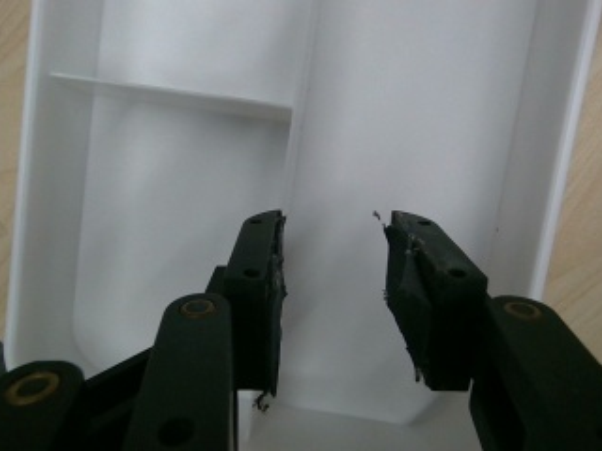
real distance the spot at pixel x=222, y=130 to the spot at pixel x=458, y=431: 141 mm.
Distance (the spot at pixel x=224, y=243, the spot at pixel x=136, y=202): 36 mm.
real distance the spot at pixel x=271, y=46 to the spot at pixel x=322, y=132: 35 mm.
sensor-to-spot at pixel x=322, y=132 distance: 146 mm.
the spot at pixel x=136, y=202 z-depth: 150 mm.
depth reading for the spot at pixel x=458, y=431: 151 mm.
